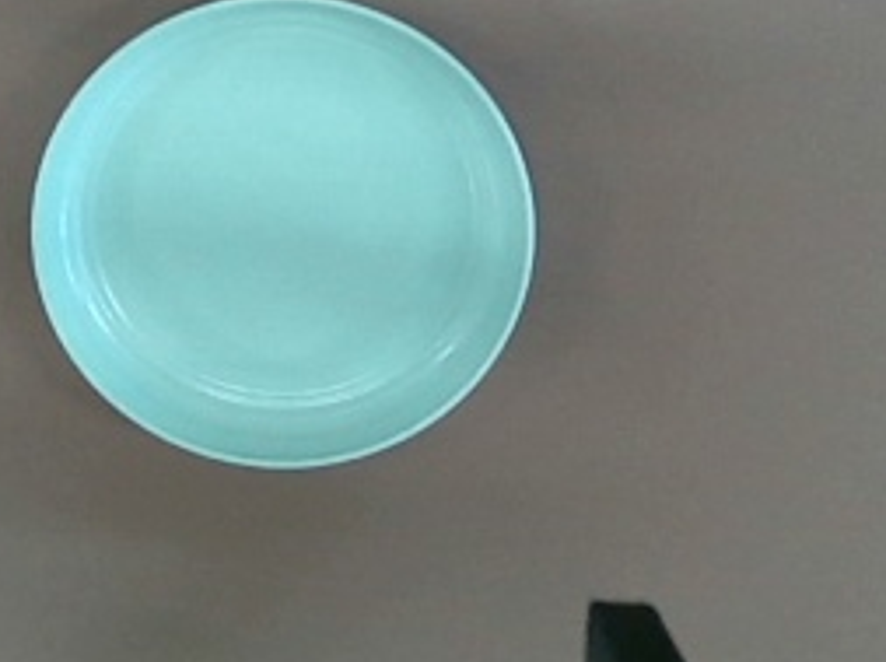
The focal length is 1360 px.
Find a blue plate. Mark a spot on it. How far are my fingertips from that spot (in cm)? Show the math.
Where the fingertips would meet: pixel (199, 635), depth ≈ 16.4 cm
Blue plate: pixel (285, 215), depth ≈ 55.4 cm
Forward = object depth − fingertip depth = 55.4 − 16.4 = 39.0 cm
Right of the fingertips ≈ 0.9 cm
Down from the fingertips ≈ -3.0 cm
Distance = √(forward² + right² + down²) = √(39.0² + 0.9² + (-3.0)²) = 39.1 cm
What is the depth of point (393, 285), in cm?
56.2
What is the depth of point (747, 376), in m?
0.577
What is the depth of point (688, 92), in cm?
54.3
